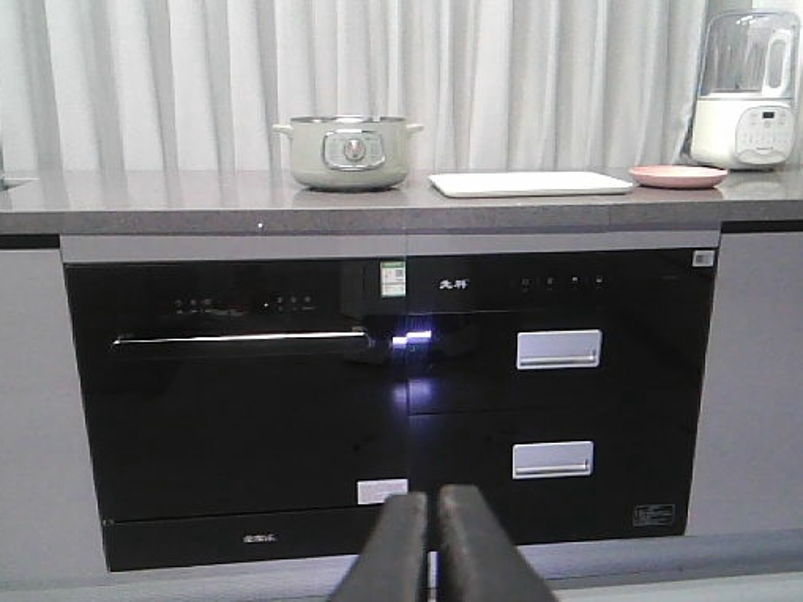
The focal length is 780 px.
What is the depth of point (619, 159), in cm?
203.1
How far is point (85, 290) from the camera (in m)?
1.345
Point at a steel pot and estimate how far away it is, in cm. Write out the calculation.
Position in the image: (341, 153)
Edge pixels: (347, 115), (347, 189)
Size in pixels = 189 - 115 = 74 px
Actual size ≈ 14.6 cm
Depth = focal length × actual size / size in pixels = 780 × 14.6 / 74 = 153.9 cm
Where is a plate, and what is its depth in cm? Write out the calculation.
Position in the image: (668, 177)
Edge pixels: (634, 177), (724, 177)
Size in pixels = 724 - 634 = 90 px
Actual size ≈ 17.4 cm
Depth = focal length × actual size / size in pixels = 780 × 17.4 / 90 = 150.8 cm
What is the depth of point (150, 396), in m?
1.416
